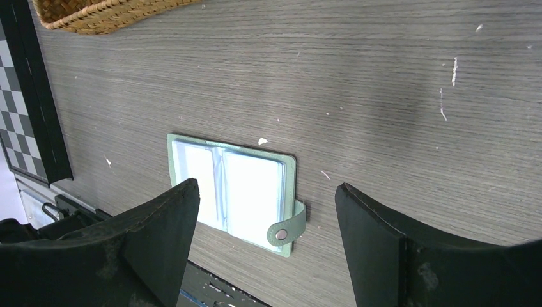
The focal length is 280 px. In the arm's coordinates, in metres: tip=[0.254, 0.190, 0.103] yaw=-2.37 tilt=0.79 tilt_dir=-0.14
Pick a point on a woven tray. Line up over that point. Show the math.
Woven tray: at (80, 16)
Spot straight below the gripper: (328, 148)
Error right in the picture ≈ -0.225 m
Error up in the picture ≈ 0.110 m
Picture right, in the arm's axes = (cos(yaw), sin(yaw)) = (cos(-2.37), sin(-2.37)) = (-0.717, -0.697)
Picture up, in the arm's axes = (-sin(yaw), cos(yaw)) = (0.697, -0.717)
Move = error right × picture right + error up × picture up = -0.225 × (-0.717, -0.697) + 0.110 × (0.697, -0.717) = (0.238, 0.078) m
Goal = tip + move = (0.254, 0.190) + (0.238, 0.078) = (0.492, 0.268) m
Length of the move = √(0.238² + 0.078²) = 0.250 m
Lined up before moving (within 0.02 m)? 0.250 ≥ 0.02, so no
